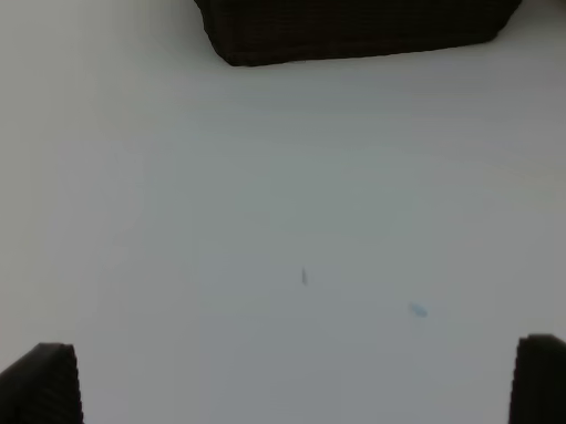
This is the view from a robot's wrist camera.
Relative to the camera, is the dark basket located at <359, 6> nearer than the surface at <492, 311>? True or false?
false

